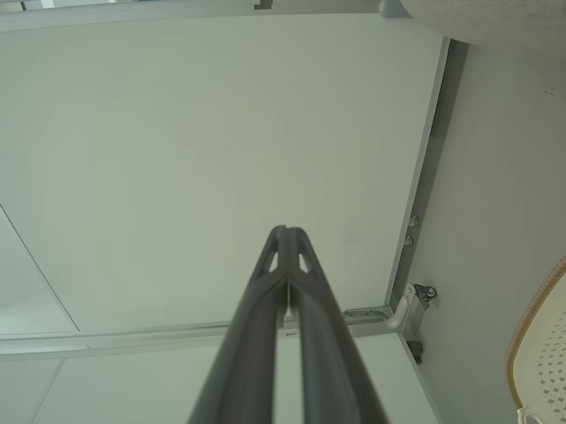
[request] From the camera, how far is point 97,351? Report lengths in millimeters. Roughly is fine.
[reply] Depth: 1004 millimeters.
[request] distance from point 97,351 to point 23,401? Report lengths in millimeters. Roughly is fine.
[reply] ~240 millimeters
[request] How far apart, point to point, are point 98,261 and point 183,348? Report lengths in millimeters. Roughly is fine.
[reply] Around 415 millimeters.
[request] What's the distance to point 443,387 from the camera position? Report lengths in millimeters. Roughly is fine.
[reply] That's 885 millimeters.
